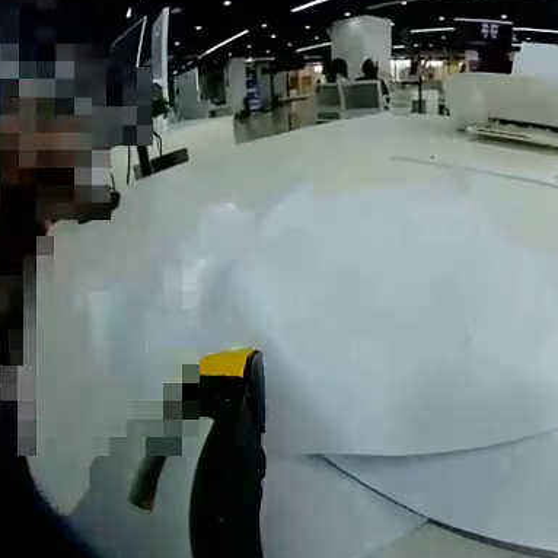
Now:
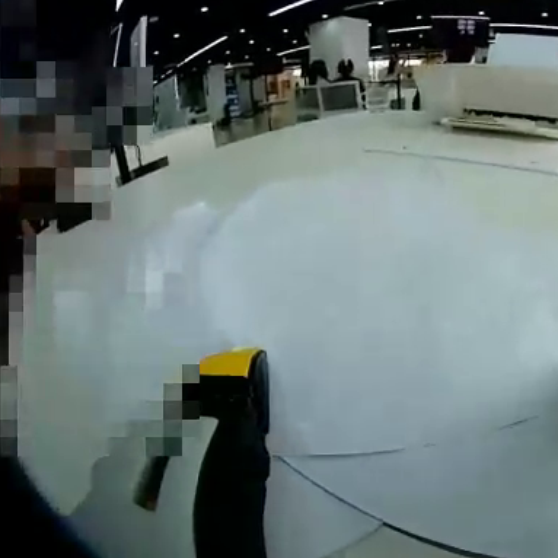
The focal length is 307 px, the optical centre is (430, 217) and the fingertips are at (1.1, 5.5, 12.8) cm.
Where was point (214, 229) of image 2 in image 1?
[239, 230]
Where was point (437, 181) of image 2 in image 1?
[462, 192]
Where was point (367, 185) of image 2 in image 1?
[399, 196]
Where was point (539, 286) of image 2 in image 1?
out of view
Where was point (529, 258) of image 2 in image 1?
[554, 276]
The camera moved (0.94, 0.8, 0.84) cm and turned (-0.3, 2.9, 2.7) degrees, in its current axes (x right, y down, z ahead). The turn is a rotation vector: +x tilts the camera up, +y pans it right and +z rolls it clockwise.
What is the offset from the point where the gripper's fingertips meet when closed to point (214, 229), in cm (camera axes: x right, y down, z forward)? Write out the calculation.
In image 1: (239, 230)
Lens distortion: too large to triangulate
Depth by eye ≈ 21.1 cm
Right of the camera ≈ -18.0 cm
Down from the camera ≈ 1.0 cm
From the fingertips = (right, down, depth) - fingertips = (-18.0, 1.0, 21.1) - (1.1, 5.5, 12.8) = (-19.1, -4.5, 8.3) cm
Would closing now pinch that exact spot? no
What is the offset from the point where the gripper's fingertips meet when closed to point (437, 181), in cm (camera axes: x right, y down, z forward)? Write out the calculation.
In image 1: (462, 192)
Lens distortion: small
Corrected for the turn = (462, 192) rotated by (0.3, -2.9, -2.7) degrees = (445, 189)
Parallax in x = 445 - 437 = 8 px, too small to triangulate
Depth by eye ≈ 31.7 cm
Right of the camera = (x - centre x) · depth / focal length = (437 - 430) · 31.7 / 307 = 0.7 cm
Down from the camera = (y - centre y) · depth / focal length = (181 - 217) · 31.7 / 307 = -3.7 cm
From the fingertips = (right, down, depth) - fingertips = (0.7, -3.7, 31.7) - (1.1, 5.5, 12.8) = (-0.4, -9.2, 18.9) cm
Would closing now pinch that exact spot? no
